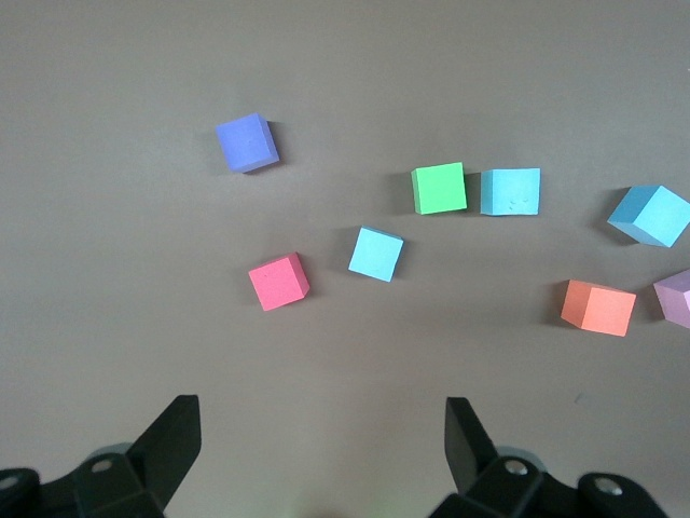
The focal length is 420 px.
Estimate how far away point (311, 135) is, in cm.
60.3
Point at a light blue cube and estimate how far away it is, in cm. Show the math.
Pixel: (652, 215)
Opposite edges: (636, 240), (668, 190)
Size in pixels = sqrt((668 - 636)^2 + (240 - 190)^2) = 59 px
Real size ≈ 7.8 cm
Distance from the camera = focal length * real size / size in pixels = 420 * 7.8 / 59 = 55.5 cm
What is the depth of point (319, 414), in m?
0.670
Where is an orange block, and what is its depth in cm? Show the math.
Pixel: (595, 308)
Opposite edges: (592, 330), (603, 286)
Size in pixels = sqrt((603 - 592)^2 + (330 - 286)^2) = 45 px
Real size ≈ 6.2 cm
Distance from the camera = focal length * real size / size in pixels = 420 * 6.2 / 45 = 57.9 cm
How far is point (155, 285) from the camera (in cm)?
64.7
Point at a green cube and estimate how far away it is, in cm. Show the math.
Pixel: (437, 183)
Opposite edges: (414, 192), (464, 185)
Size in pixels = sqrt((464 - 414)^2 + (192 - 185)^2) = 50 px
Real size ≈ 6.5 cm
Distance from the camera = focal length * real size / size in pixels = 420 * 6.5 / 50 = 54.6 cm
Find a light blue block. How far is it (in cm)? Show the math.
Pixel: (377, 248)
Opposite edges: (369, 275), (383, 232)
Size in pixels = sqrt((383 - 369)^2 + (275 - 232)^2) = 45 px
Real size ≈ 6.1 cm
Distance from the camera = focal length * real size / size in pixels = 420 * 6.1 / 45 = 56.9 cm
